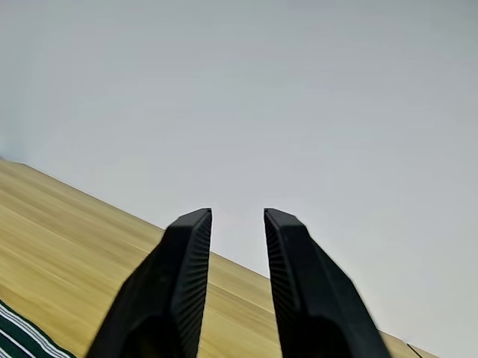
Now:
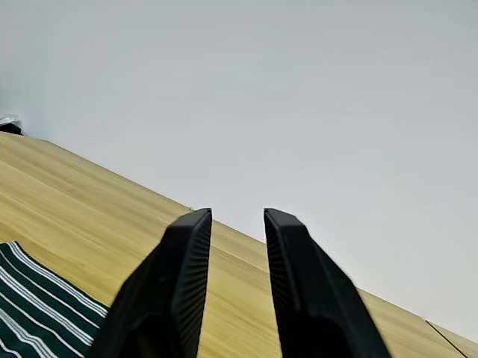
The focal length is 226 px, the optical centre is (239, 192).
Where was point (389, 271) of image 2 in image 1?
[371, 295]
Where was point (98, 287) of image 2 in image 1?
[64, 331]
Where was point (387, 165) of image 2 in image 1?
[363, 191]
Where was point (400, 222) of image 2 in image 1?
[379, 246]
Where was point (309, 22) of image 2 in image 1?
[286, 56]
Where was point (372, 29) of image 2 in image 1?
[344, 65]
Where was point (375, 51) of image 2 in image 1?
[347, 85]
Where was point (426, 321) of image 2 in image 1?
[408, 345]
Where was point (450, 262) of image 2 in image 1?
[429, 285]
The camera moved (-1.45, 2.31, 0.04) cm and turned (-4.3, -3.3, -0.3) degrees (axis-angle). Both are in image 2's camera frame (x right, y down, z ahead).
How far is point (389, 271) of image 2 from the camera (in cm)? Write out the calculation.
Same point in image 1: (371, 295)
Lens distortion: small
Without the rotation = (371, 295) rotated by (4.3, 3.3, 0.3) degrees = (384, 279)
Disparity in y = 279 - 271 = 8 px, too small to triangulate
Depth by eye ~ 61.5 cm
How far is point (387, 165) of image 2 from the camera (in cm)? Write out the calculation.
Same point in image 1: (363, 191)
Lens distortion: small
Without the rotation = (363, 191) rotated by (4.3, 3.3, 0.3) degrees = (381, 174)
Disparity in y = 174 - 165 = 9 px, too small to triangulate
Depth by eye ~ 57.9 cm
